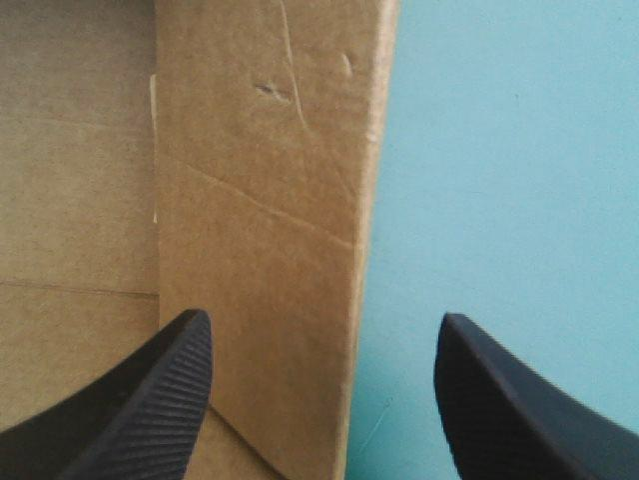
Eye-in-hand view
| depth at the point at (604, 82) | 11.5in |
| the point at (38, 144) vs the point at (510, 360) nearer camera | The point at (510, 360) |
| the point at (159, 358)-to-point at (386, 420) depth gap | 5.6in |
